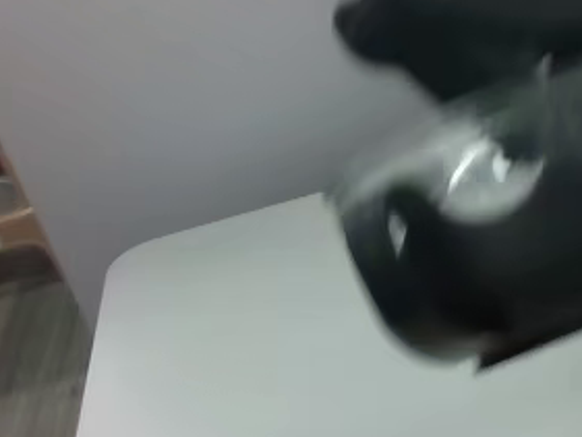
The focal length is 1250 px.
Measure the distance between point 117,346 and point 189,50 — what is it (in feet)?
0.684

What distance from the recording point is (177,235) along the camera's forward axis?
77.8 centimetres

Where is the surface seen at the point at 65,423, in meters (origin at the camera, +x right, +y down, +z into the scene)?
(-0.348, 0.319, 1.978)

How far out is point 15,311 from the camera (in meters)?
2.384

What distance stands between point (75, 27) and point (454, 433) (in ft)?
1.286

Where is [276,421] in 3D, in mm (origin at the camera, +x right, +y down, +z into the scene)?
(-7, 93, 572)

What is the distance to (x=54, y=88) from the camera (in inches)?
31.97

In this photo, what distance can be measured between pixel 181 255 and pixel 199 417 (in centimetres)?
17.2

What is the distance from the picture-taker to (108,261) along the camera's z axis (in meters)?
0.869

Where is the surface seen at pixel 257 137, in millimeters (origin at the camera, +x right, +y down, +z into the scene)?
(-21, -51, 819)

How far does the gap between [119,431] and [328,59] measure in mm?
292

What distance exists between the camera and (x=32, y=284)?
246.1 centimetres

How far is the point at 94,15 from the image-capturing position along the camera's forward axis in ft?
2.583

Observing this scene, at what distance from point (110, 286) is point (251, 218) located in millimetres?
93

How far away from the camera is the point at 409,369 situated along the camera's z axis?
1.884 feet

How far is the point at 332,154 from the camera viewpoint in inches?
32.33

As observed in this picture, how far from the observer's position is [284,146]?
82.1cm

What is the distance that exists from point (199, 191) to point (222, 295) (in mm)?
160
